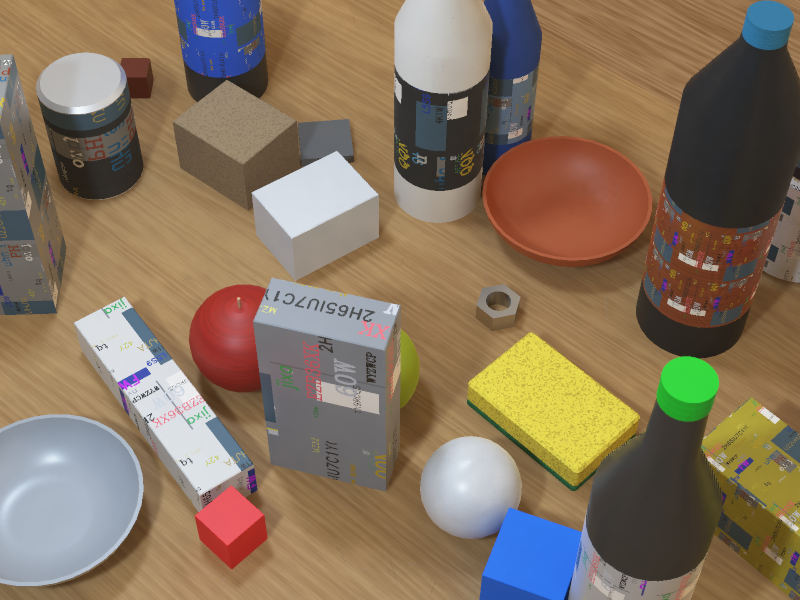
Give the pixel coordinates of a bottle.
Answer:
(723, 190)

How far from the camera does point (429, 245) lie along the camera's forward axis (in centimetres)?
118.7

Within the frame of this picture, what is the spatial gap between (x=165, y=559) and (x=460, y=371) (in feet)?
0.892

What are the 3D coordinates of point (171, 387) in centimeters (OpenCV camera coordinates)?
(-17.1, 6.5, 104.8)

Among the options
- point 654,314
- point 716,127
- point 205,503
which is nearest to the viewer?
point 716,127

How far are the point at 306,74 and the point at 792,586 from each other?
25.53 inches

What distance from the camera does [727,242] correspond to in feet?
3.296

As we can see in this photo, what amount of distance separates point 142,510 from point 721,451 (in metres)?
0.418

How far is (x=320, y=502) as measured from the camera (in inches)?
40.53

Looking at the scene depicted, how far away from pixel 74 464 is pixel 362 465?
0.709 feet

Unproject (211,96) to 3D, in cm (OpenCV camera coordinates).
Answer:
(-16.4, -17.7, 121.6)

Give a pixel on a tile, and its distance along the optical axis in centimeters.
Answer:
(325, 140), 125.2 centimeters

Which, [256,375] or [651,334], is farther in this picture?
[651,334]

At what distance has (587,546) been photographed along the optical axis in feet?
2.790

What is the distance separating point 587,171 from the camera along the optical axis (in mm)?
1222

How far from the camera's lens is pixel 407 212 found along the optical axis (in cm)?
120.8

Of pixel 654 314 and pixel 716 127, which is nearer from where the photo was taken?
pixel 716 127

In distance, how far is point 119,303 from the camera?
109.8 cm

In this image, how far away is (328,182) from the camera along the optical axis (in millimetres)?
1158
